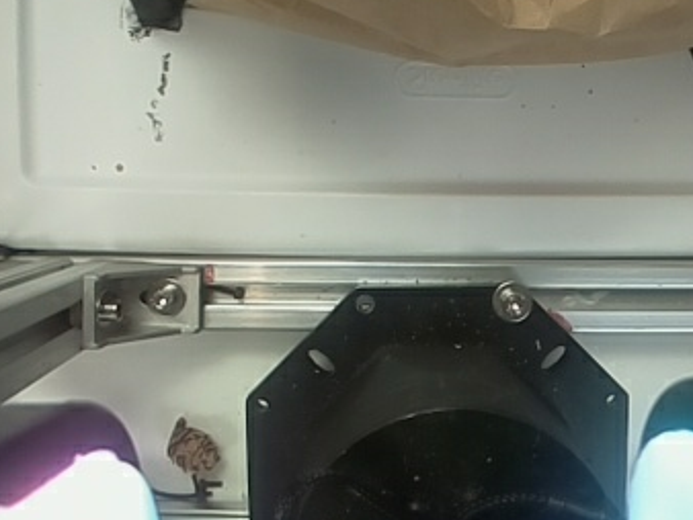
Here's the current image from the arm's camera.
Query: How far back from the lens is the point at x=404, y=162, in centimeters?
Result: The depth is 27cm.
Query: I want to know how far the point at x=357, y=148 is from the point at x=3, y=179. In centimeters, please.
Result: I get 15cm.
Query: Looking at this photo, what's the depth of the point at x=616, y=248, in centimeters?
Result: Depth: 27cm.
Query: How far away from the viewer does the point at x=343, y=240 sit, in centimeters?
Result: It's about 27cm away.
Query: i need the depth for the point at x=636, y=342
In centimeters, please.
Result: I'd estimate 27cm.
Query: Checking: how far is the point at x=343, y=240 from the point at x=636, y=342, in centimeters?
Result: Roughly 12cm in a straight line.
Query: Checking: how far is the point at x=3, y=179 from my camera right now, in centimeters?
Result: Close to 28cm.
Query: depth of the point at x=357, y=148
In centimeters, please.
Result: 27cm from the camera.
